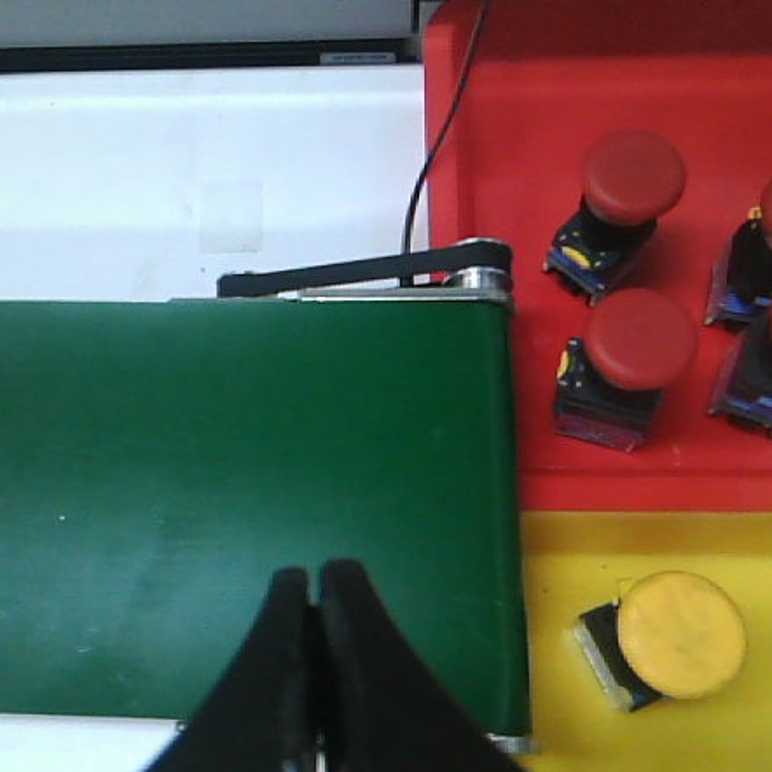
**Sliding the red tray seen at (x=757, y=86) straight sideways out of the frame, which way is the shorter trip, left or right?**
Right

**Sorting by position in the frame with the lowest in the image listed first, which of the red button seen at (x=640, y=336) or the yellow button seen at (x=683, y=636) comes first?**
The yellow button

